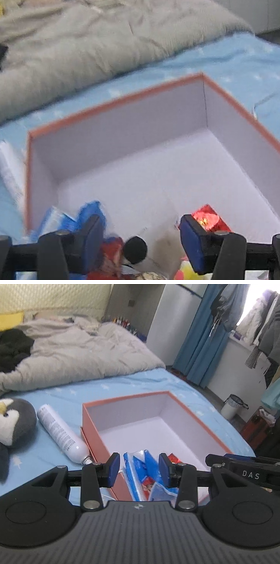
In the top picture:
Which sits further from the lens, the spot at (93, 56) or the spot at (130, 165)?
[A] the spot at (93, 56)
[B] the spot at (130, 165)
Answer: A
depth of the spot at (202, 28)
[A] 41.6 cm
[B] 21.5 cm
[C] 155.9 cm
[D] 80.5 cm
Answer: D
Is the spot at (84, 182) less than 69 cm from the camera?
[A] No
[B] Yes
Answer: B
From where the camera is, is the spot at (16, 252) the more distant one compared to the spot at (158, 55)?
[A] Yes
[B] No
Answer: B
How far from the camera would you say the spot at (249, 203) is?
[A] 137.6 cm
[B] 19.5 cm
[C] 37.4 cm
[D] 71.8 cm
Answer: C
